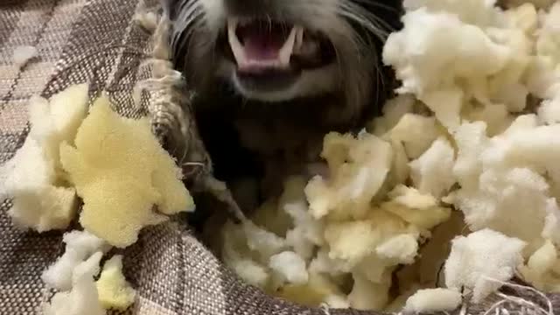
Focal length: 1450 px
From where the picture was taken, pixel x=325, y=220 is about 87.5 cm away.
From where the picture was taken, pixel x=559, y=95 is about 87.3 cm away.
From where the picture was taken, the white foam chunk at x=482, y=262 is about 78.3 cm away.
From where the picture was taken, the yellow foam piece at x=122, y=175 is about 80.9 cm away.
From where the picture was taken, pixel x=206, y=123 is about 102.0 cm away.
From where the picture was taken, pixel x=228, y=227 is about 91.9 cm away.
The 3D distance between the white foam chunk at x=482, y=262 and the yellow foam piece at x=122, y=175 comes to 20.4 cm.
